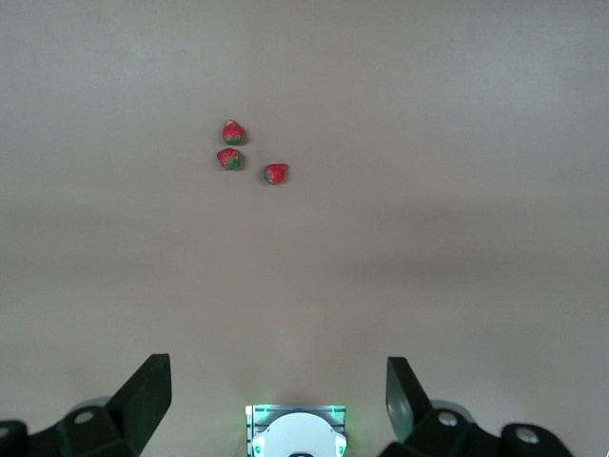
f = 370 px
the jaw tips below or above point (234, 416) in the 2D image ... Above
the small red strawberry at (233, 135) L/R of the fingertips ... Left
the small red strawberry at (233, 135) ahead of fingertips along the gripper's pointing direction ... 15.8 inches
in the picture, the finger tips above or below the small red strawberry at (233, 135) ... Below
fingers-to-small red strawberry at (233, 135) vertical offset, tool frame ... Up: 6.1 inches
